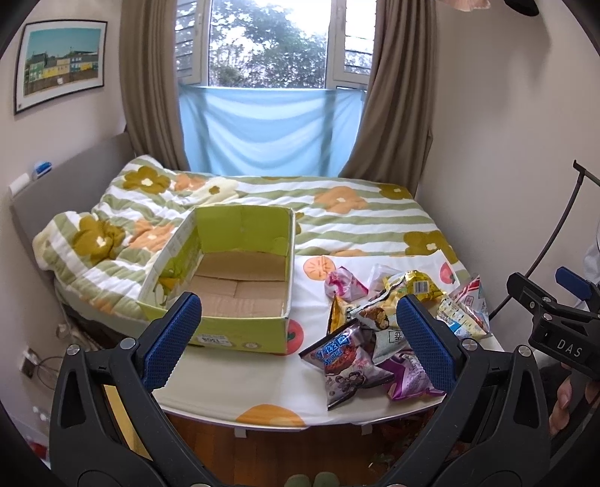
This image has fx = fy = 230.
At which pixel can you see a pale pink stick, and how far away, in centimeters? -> This image doesn't seem to have a pale pink stick in it.
Is an empty green cardboard box in the frame? Yes or no? -> Yes
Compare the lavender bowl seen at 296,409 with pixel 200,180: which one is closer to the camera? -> No lavender bowl in view, so I can't say.
Find the white fruit-print cloth and give the pixel. -> 240,378
